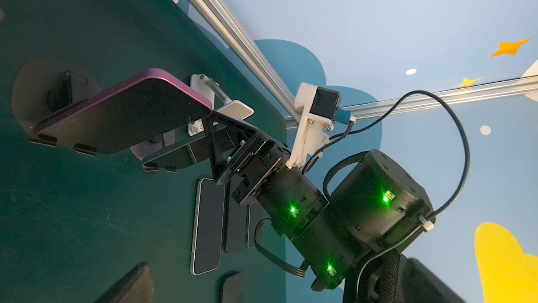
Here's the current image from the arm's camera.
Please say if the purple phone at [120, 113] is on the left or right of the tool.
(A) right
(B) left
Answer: (B) left
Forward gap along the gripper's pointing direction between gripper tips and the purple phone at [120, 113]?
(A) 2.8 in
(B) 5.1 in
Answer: (B) 5.1 in
